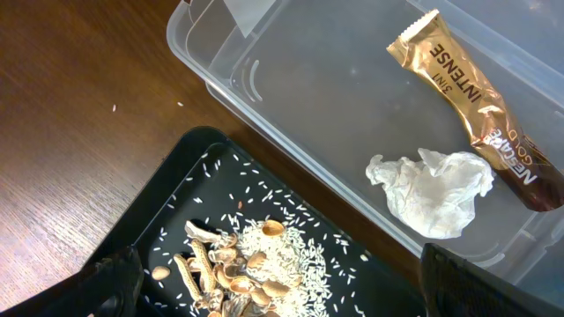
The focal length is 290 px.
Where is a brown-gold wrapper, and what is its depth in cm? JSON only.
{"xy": [471, 106], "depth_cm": 22.5}
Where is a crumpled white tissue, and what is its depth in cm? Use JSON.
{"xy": [436, 188], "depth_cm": 20.1}
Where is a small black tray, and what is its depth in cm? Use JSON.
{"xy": [168, 211], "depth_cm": 27.7}
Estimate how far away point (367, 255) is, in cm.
25.7
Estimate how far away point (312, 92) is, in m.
0.269
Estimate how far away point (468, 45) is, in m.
0.256
